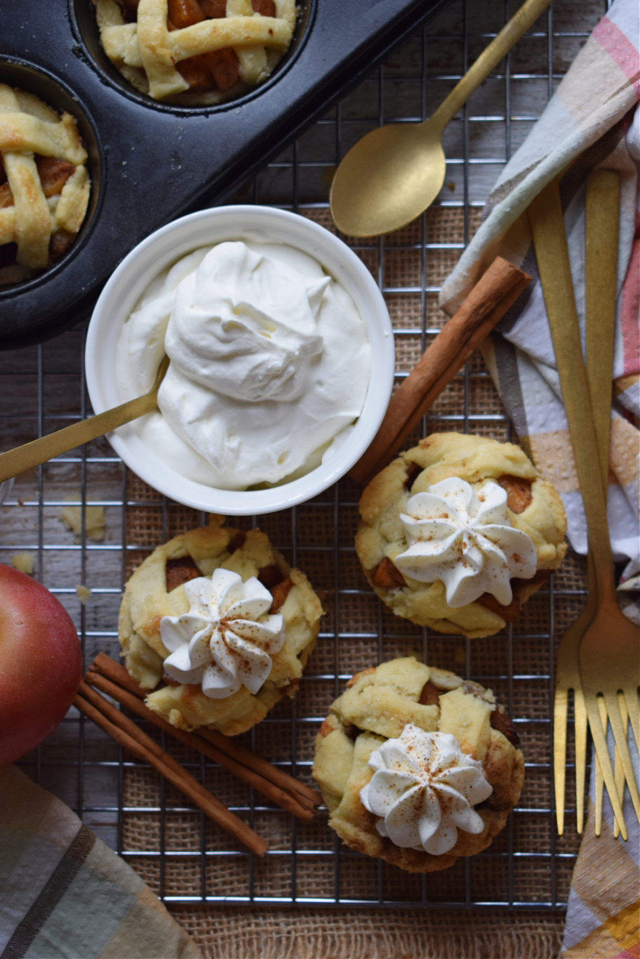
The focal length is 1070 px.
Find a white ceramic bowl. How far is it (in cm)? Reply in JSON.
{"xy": [211, 235], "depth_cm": 33.1}
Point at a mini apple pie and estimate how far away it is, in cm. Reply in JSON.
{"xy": [418, 765], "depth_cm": 32.8}
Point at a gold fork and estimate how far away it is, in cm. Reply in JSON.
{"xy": [601, 420], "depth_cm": 35.9}
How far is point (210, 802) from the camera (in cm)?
35.8
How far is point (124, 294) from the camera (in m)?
0.328
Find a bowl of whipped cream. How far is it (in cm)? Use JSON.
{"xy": [244, 358], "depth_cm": 31.2}
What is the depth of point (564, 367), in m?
0.356
